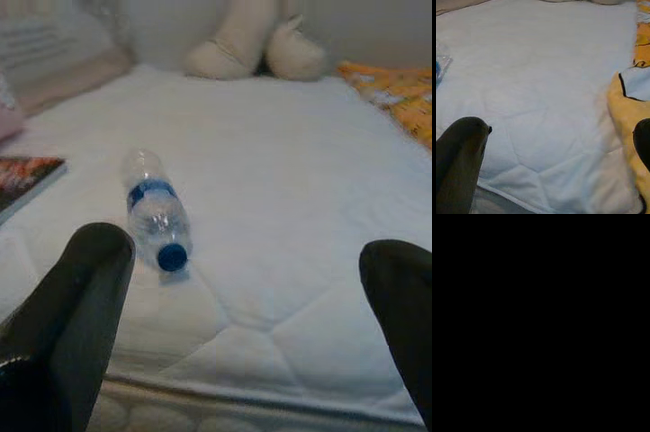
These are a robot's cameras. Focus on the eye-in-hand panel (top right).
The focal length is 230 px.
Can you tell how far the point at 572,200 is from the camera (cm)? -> 32.0 centimetres
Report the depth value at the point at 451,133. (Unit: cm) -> 8.1 centimetres
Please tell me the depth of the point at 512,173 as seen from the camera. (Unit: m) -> 0.351 metres
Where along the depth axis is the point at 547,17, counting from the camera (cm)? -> 95.9 centimetres
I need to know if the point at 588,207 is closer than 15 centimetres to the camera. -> No
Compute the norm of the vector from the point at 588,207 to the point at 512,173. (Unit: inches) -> 4.7 inches
